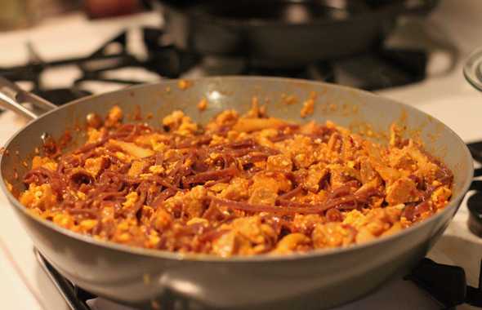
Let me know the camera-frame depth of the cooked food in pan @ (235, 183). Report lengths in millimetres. About 609 millimetres.
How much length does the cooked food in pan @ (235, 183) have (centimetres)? About 27.0 centimetres.
